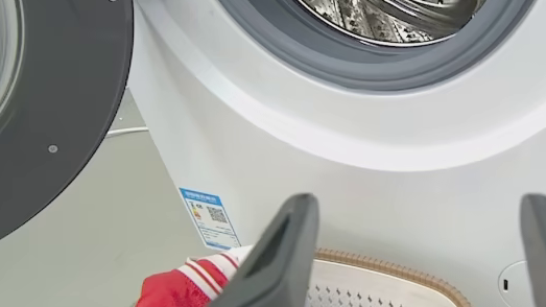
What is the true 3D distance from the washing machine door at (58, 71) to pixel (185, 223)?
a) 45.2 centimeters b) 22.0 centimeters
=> a)
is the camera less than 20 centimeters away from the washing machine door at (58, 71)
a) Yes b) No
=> b)
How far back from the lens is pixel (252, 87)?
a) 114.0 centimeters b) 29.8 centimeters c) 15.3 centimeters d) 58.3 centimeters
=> d)
